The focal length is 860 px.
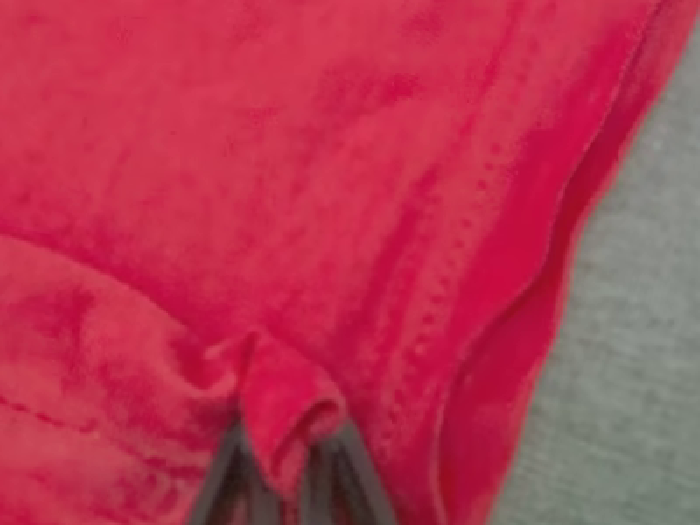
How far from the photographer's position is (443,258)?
0.344 feet

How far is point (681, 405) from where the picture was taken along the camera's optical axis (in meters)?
0.101

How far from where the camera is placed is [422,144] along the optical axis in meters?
0.111

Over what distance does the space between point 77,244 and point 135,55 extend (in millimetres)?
27

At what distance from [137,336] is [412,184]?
1.51 inches

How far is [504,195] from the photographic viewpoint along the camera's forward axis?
0.107m

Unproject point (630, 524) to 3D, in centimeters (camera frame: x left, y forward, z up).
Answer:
(-3.2, 9.6, -2.9)

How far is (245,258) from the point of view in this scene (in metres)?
0.105

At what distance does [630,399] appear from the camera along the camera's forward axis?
0.101m

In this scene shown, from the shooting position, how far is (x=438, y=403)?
9.8cm

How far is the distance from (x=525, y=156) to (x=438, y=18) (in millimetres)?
22

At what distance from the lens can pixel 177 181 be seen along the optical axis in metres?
0.109

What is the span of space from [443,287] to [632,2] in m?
0.047

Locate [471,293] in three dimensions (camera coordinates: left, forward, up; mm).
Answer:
(-14, 103, -4)

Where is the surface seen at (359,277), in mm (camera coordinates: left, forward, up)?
(-1, 104, -2)

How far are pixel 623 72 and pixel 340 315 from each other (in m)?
0.048

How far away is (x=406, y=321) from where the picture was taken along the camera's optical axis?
102mm

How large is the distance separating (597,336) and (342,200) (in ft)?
0.114
